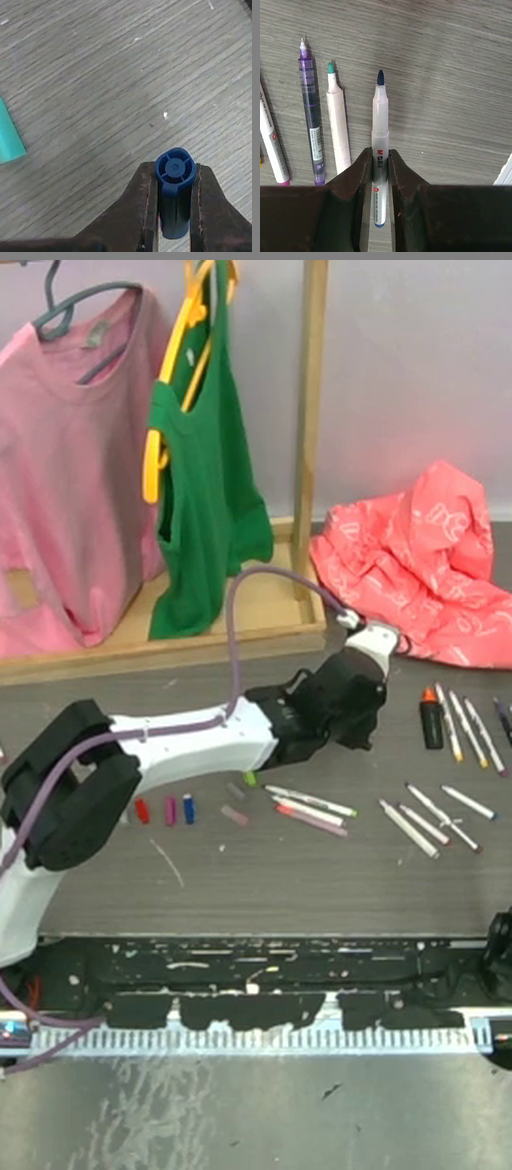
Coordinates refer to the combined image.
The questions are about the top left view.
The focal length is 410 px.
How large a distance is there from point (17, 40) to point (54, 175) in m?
0.069

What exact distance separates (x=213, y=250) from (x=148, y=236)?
0.091 feet

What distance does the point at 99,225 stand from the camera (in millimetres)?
91

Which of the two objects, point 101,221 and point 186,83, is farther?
point 186,83

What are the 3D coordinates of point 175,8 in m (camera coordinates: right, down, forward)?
(0.026, -0.061, 0.209)

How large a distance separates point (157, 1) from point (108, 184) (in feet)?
0.316

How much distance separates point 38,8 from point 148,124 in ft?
0.258

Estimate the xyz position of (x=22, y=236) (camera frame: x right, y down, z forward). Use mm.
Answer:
(-50, 53, 204)

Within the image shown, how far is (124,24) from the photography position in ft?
0.682

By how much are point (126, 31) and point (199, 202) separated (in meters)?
0.126

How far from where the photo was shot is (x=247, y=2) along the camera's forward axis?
0.692 feet

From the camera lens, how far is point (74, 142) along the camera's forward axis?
0.206 meters

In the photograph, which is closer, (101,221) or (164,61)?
(101,221)

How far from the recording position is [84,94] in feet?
0.678

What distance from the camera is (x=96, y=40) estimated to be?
20.7 centimetres

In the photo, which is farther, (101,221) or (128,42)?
(128,42)

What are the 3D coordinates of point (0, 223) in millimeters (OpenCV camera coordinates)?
(-60, 47, 204)

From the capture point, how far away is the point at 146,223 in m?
0.093

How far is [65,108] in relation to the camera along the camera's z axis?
0.677 feet

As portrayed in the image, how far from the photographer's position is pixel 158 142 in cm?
20.8

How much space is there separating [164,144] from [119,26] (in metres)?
0.064
